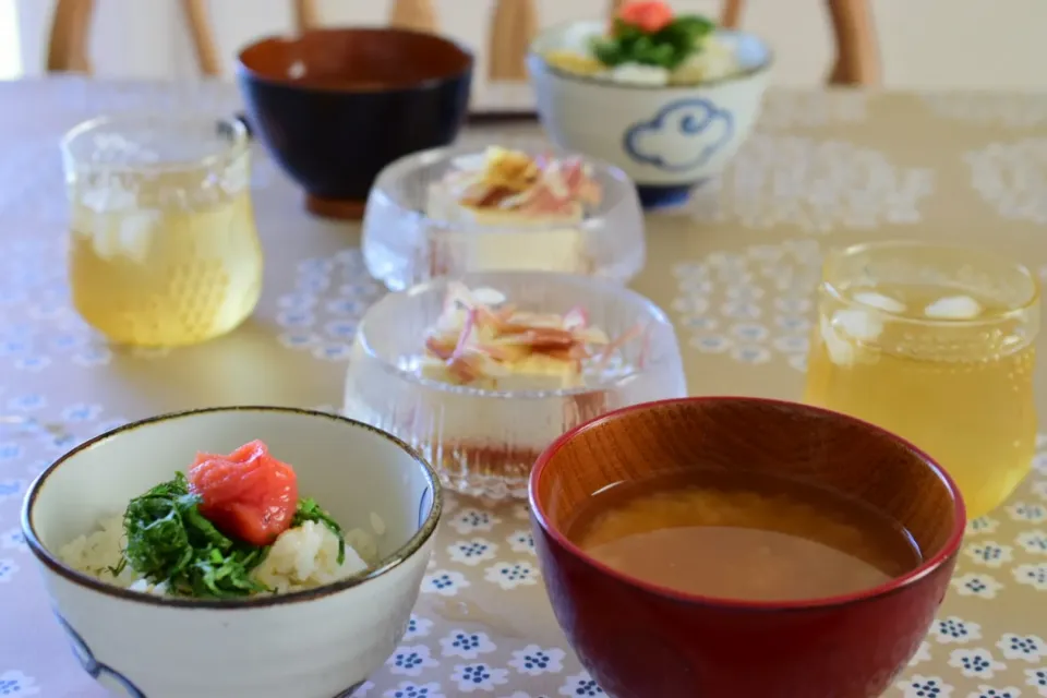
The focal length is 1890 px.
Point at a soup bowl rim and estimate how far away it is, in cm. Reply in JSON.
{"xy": [727, 601], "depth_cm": 49.3}
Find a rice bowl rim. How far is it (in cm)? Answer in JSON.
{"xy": [238, 601], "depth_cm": 50.7}
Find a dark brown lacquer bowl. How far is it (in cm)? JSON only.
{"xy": [352, 105], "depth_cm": 86.7}
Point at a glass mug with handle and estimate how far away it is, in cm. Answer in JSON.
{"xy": [934, 357], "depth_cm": 63.4}
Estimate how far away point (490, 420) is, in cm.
64.0
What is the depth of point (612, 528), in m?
0.556
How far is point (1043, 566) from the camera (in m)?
0.630
